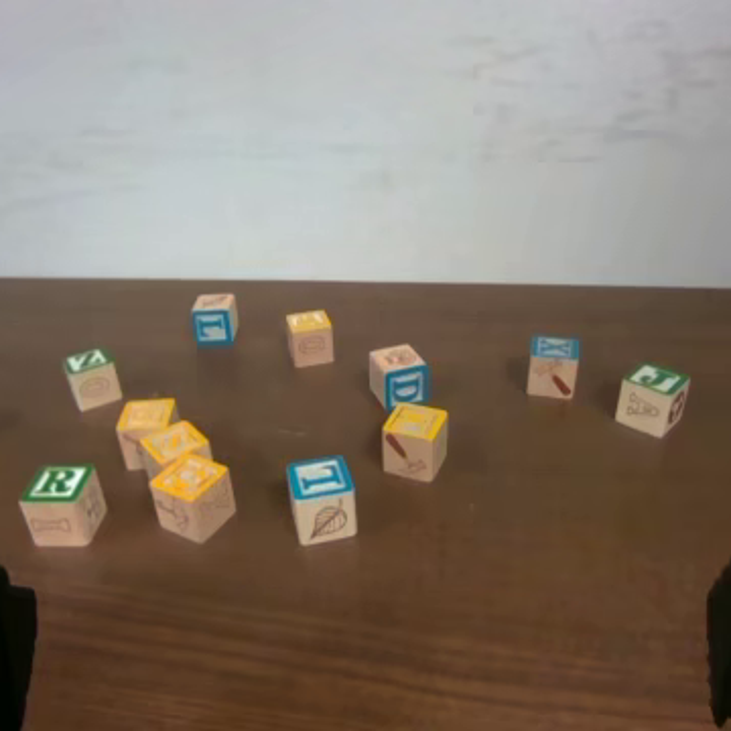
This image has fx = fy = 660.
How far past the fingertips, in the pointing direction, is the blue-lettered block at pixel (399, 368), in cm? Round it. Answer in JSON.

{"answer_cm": 32}

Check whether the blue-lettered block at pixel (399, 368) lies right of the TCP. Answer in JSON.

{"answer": true}

